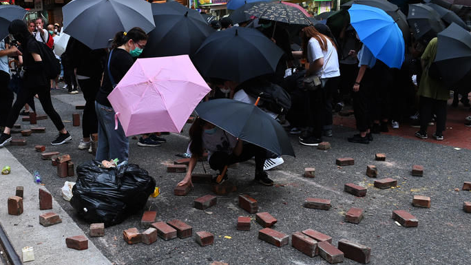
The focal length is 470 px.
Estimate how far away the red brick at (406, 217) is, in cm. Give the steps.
Opposite edges: (393, 210), (416, 226)
Actual span: about 26.4 cm
Span in pixels = sqrt((416 - 393)^2 + (226 - 210)^2) = 28 px
Depth = focal length * actual span / span in pixels = 470 * 26.4 / 28 = 443.1 cm
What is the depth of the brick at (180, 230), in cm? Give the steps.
Opposite edges: (174, 219), (189, 237)
Actual span: about 20.5 cm
Span in pixels = sqrt((189 - 174)^2 + (237 - 219)^2) = 23 px
Depth = focal length * actual span / span in pixels = 470 * 20.5 / 23 = 418.9 cm
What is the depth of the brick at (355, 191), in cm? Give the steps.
Opposite edges: (344, 186), (366, 194)
Actual span: about 25.4 cm
Span in pixels = sqrt((366 - 344)^2 + (194 - 186)^2) = 23 px
Depth = focal length * actual span / span in pixels = 470 * 25.4 / 23 = 519.0 cm
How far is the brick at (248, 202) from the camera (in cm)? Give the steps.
Opposite edges: (238, 198), (257, 209)
Actual span: about 22.7 cm
Span in pixels = sqrt((257 - 238)^2 + (209 - 198)^2) = 22 px
Depth = focal length * actual span / span in pixels = 470 * 22.7 / 22 = 485.0 cm
